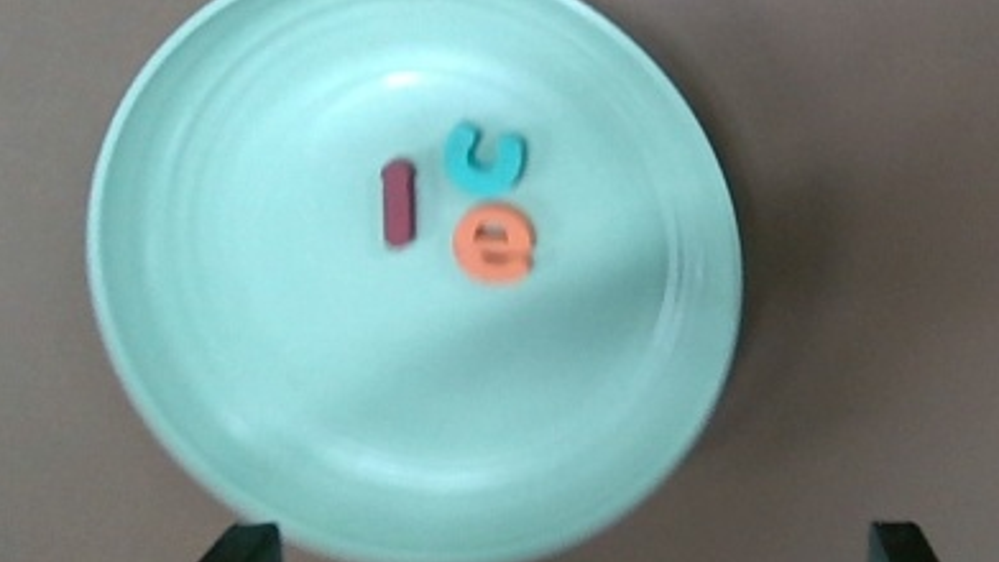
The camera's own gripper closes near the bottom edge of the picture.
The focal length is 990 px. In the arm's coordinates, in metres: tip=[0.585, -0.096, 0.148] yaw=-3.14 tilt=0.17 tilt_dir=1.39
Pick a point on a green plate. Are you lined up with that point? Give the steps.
Green plate: at (228, 389)
Where the gripper would land: (623, 245)
Offset right in the image ≈ -0.128 m
Offset up in the image ≈ -0.046 m
Image right, in the arm's axes = (cos(yaw), sin(yaw)) = (cos(-3.14), sin(-3.14)) = (-1.000, -0.002)
Image up, in the arm's axes = (-sin(yaw), cos(yaw)) = (0.002, -1.000)
Move = offset right · image right + offset up · image up = -0.128 · (-1.000, -0.002) + (-0.046) · (0.002, -1.000) = (0.128, 0.046) m
Target = tip + move = (0.585, -0.096) + (0.128, 0.046) = (0.713, -0.050) m
Length of the move = √(0.128² + 0.046²) = 0.136 m
Lined up (within 0.02 m)? 0.136 ≥ 0.02, so no
